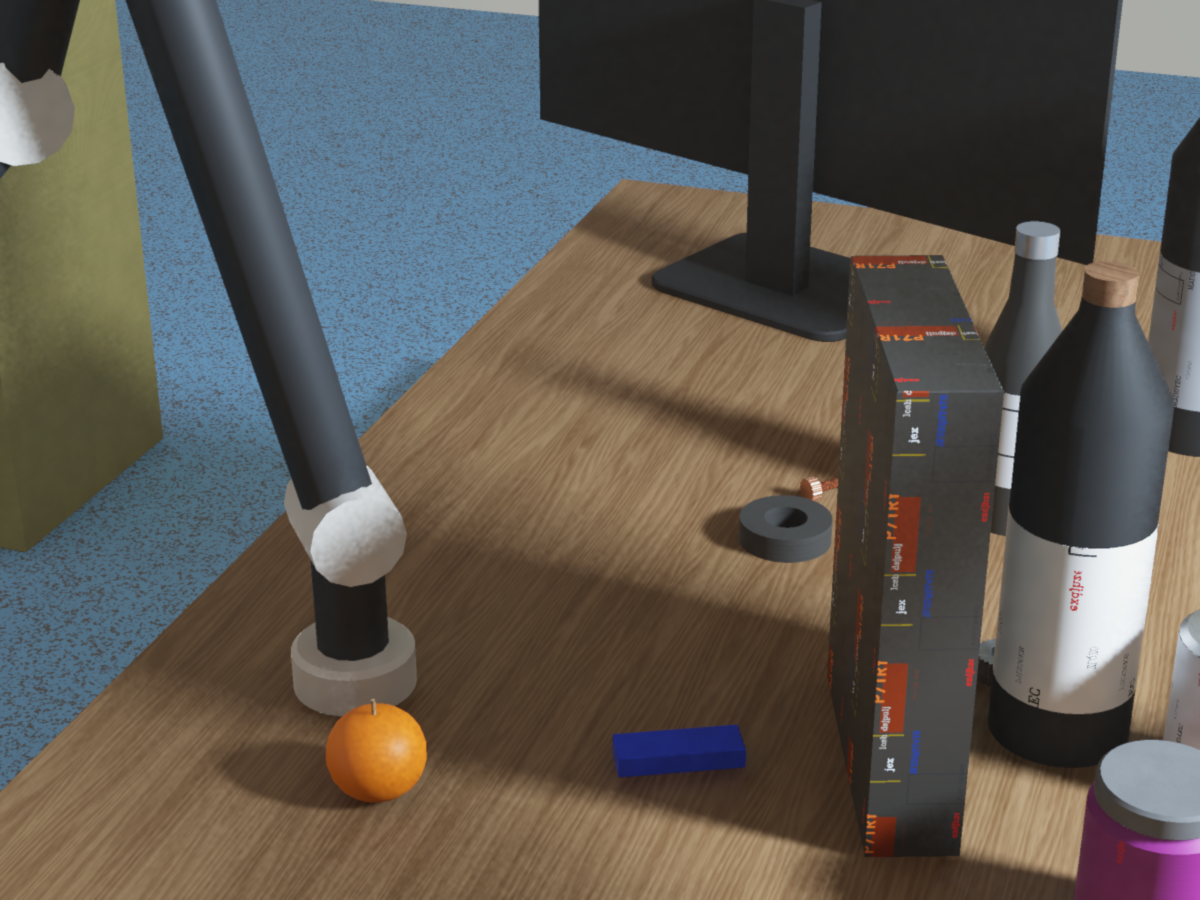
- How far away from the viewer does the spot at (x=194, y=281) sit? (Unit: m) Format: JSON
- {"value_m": 4.35}
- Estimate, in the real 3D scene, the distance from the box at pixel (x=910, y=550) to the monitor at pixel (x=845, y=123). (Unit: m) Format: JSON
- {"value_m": 0.82}
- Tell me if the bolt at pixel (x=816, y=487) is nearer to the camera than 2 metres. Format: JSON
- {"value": true}
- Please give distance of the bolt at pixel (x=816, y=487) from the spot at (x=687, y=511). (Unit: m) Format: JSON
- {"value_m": 0.10}
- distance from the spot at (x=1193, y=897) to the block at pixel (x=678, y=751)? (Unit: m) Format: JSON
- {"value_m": 0.33}
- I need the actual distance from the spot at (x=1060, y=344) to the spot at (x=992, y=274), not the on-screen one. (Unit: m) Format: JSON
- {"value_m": 0.81}
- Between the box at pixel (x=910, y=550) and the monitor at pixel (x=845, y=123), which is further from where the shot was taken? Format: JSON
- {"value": "monitor"}
